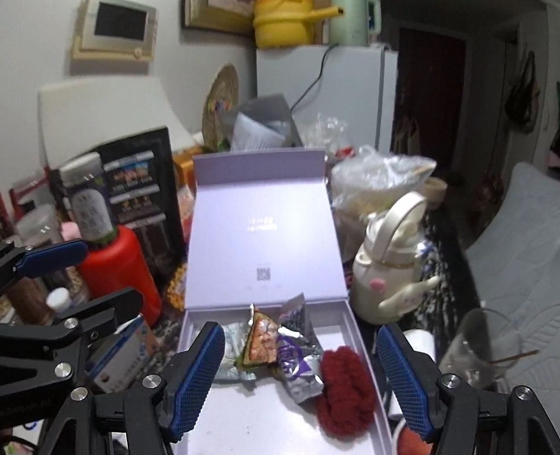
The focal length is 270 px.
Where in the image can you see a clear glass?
[479,351]

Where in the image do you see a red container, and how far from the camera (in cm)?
(123, 267), 32.1 cm

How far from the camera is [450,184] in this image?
9.348 feet

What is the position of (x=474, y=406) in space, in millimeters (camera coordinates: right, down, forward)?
(59, 54, 53)

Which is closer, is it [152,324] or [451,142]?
[152,324]

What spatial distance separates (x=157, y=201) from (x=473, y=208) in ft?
8.165

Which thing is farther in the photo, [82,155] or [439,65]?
[439,65]

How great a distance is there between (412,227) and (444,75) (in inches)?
141.94

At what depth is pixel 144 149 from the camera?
375 mm

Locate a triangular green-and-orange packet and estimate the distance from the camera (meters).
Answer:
(259,340), 0.299 meters

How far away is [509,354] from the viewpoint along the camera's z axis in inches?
7.57

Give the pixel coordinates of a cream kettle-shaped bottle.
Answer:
(393,269)

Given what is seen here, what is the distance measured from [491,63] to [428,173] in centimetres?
309.8

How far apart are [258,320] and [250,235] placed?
13.3 centimetres

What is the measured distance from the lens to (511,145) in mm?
1536

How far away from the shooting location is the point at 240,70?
94.8cm

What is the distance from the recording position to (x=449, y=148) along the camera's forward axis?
306.1 centimetres

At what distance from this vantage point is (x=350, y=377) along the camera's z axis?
247 mm

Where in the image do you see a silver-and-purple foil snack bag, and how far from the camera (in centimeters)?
(298, 360), 26.9 centimeters

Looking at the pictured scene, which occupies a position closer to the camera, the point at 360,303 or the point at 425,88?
the point at 360,303

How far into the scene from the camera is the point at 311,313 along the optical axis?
0.357 meters

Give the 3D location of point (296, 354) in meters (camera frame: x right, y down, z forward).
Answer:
(0.017, 0.137, 0.272)
